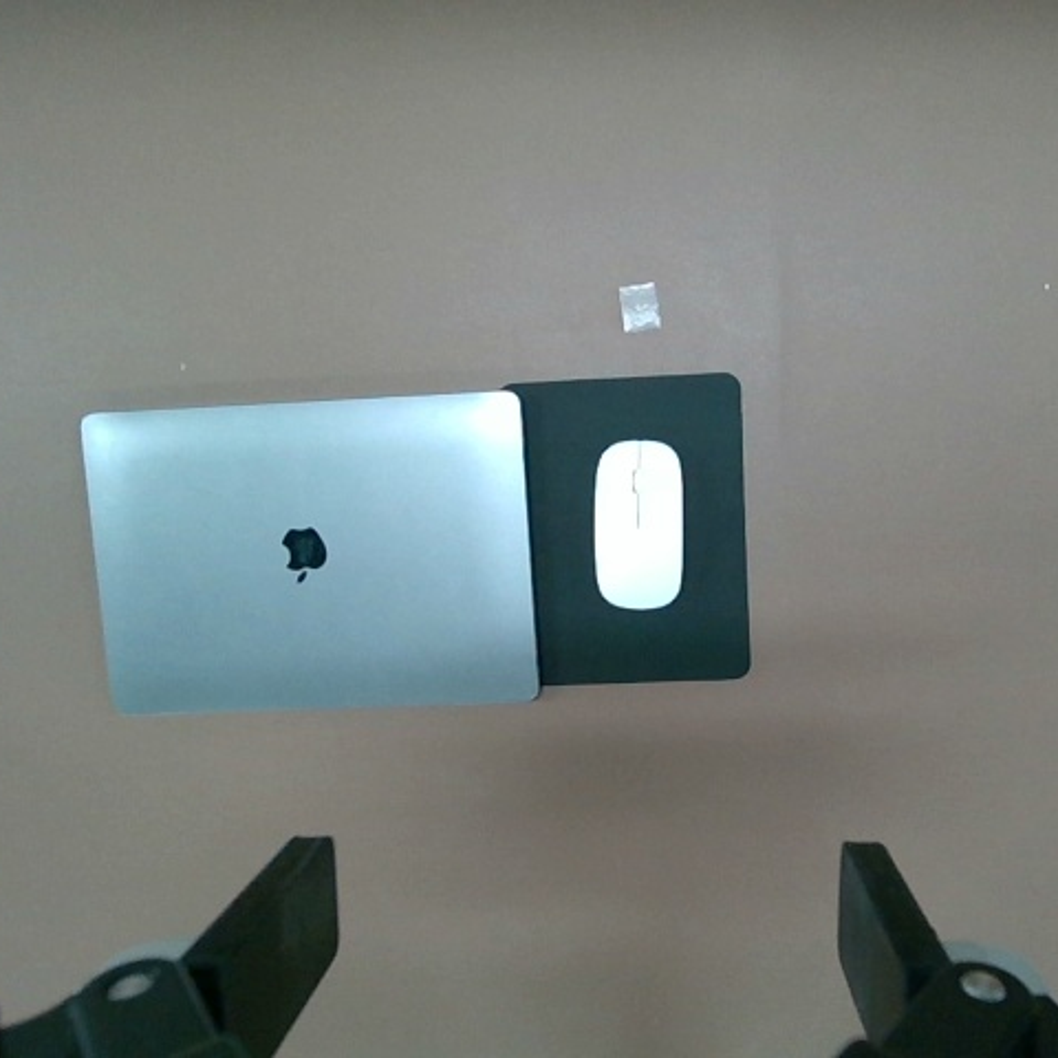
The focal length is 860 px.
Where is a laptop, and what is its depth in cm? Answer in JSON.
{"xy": [325, 552], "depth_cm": 57.3}
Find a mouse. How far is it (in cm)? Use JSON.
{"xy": [640, 519], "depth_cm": 57.4}
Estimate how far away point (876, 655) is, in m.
0.580
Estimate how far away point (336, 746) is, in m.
0.602
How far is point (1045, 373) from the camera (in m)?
0.556
